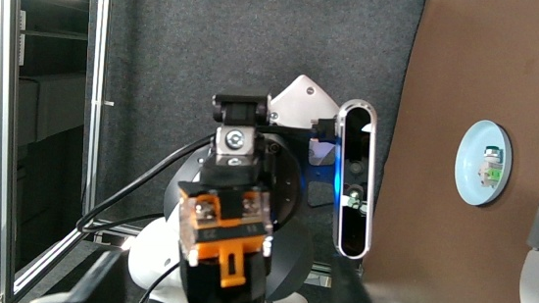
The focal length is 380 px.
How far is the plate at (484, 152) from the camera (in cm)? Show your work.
True span ≈ 18.1 cm
Edge pixels: (483, 121), (483, 204)
Span in pixels = 204 - 121 = 83 px
Distance = focal length · true span / span in pixels = 380 · 18.1 / 83 = 82.9 cm
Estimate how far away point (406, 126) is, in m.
1.34
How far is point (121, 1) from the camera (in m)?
1.52
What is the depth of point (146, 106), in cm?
158.6
